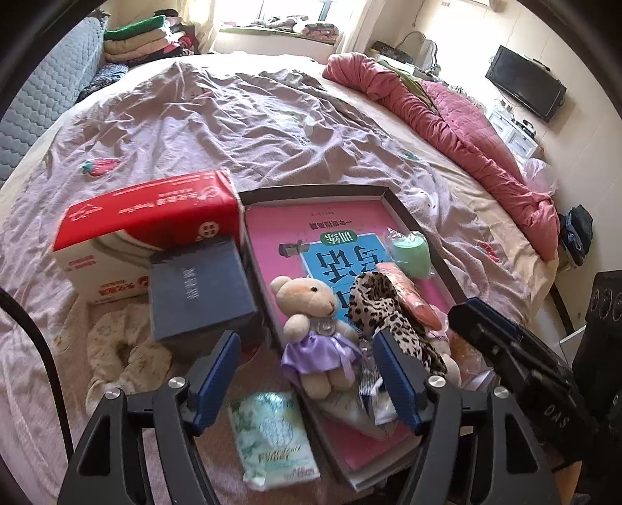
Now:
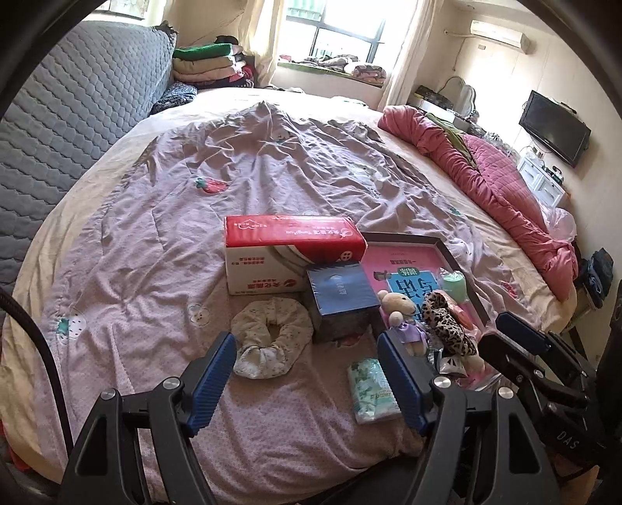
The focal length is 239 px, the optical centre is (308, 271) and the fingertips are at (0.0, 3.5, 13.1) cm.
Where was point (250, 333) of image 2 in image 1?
[94, 363]
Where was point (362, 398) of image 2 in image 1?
[246, 458]
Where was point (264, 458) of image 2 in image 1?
out of view
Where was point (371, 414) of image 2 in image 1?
[261, 482]
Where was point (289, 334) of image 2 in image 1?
[137, 361]
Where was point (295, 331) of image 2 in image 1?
[147, 356]
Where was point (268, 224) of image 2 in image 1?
[104, 205]
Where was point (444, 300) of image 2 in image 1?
[391, 283]
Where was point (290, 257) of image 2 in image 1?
[125, 248]
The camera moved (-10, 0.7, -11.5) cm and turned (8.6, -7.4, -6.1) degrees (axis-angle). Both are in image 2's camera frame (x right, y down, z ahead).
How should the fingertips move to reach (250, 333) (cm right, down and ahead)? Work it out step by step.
In image 1: (94, 363)
Lens distortion: too large to triangulate
Depth ≈ 24.7 cm
Right of the camera ≈ -6.3 cm
Down from the camera ≈ 6.6 cm
Offset = (right, down, depth) − fingertips = (-6.3, 6.6, 24.7) − (0.0, 3.5, 13.1) = (-6.3, 3.1, 11.6) cm
Between the fingers? no
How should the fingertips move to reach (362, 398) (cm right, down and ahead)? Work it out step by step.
In image 1: (246, 458)
Lens distortion: too large to triangulate
Depth ≈ 22.5 cm
Right of the camera ≈ 5.8 cm
Down from the camera ≈ 13.5 cm
Offset = (right, down, depth) − fingertips = (5.8, 13.5, 22.5) − (0.0, 3.5, 13.1) = (5.8, 10.0, 9.4) cm
Between the fingers? no
